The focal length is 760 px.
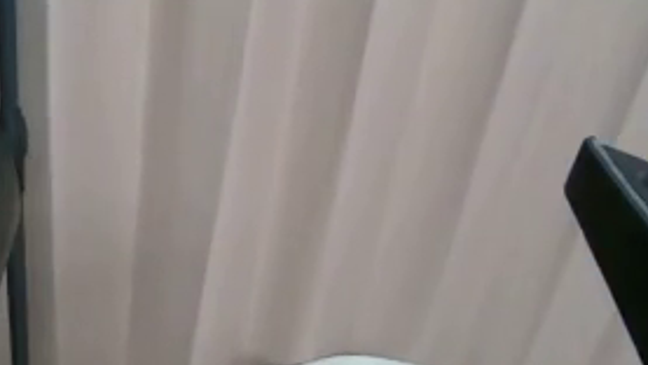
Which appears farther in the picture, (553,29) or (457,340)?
(457,340)

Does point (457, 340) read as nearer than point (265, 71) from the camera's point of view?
No

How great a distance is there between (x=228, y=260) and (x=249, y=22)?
401 millimetres

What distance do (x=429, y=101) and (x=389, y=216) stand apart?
8.21 inches

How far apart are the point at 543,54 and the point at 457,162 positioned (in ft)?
0.635

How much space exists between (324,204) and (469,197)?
0.725 ft

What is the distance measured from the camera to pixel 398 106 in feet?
3.510

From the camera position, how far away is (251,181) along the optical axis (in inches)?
43.71

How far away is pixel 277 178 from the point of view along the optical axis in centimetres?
112.0

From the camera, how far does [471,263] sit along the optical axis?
1270mm

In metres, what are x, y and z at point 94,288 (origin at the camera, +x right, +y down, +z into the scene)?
(-0.372, 0.172, 1.188)

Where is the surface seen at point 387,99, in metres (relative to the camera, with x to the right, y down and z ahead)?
(0.083, -0.114, 1.060)

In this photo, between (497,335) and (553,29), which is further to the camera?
(497,335)

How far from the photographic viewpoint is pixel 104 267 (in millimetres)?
1166

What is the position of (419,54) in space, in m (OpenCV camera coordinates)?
(0.124, -0.169, 1.029)

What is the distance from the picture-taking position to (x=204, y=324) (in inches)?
49.35

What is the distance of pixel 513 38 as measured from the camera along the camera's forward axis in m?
1.033

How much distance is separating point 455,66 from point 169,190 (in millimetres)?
438

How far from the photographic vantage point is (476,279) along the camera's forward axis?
4.256 feet

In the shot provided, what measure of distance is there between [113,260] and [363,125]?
44.5 centimetres

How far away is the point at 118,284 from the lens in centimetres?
119.4
